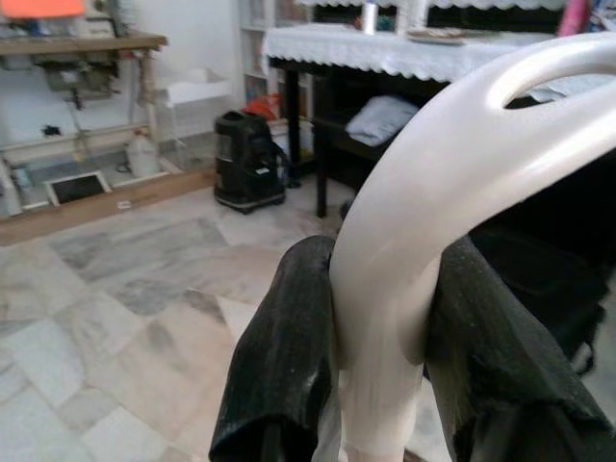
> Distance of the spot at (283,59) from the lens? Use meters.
Approximately 1.525 m.
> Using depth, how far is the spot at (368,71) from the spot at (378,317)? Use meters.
Estimated: 1.316 m.
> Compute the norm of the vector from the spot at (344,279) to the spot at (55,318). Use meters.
The distance is about 1.286 m.
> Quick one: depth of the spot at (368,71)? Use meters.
Close to 1.262 m.
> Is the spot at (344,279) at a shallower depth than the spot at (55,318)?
Yes
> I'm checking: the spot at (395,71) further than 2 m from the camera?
No
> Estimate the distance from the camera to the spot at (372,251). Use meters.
Roughly 0.063 m.
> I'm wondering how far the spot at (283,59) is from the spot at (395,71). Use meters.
About 0.557 m apart.
